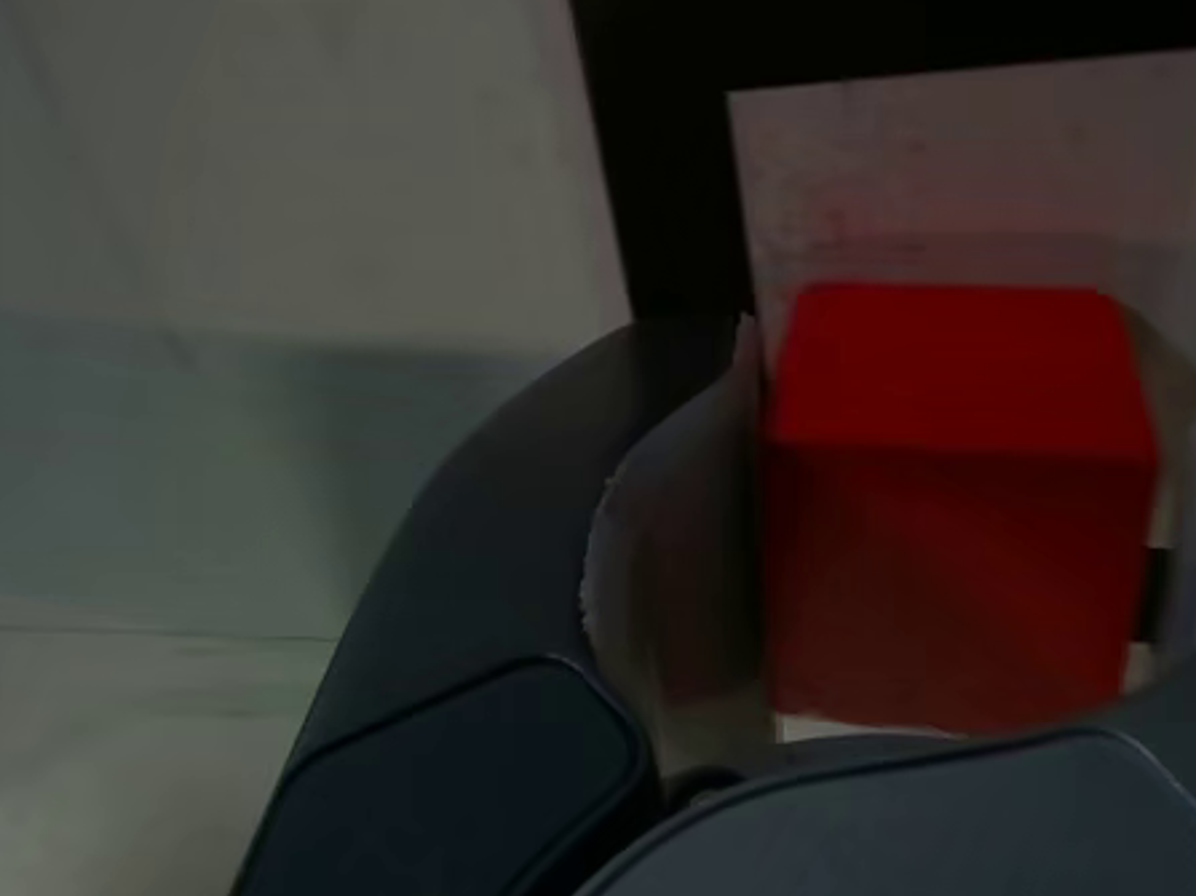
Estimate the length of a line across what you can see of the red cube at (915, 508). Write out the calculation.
True span ≈ 3.9 cm
Edge pixels: (763, 508), (1151, 508)
Apparent span = 1151 - 763 = 388 px
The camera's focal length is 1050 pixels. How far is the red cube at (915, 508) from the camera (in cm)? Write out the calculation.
Distance from the camera = focal length · true span / apparent span = 1050 · 3.9 / 388 = 10.6 cm
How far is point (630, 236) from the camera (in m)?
0.142
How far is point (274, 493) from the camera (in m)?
0.178
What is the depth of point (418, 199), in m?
0.144
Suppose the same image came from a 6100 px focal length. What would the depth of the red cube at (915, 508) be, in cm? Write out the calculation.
Distance from the camera = focal length · true span / apparent span = 6100 · 3.9 / 388 = 61.3 cm
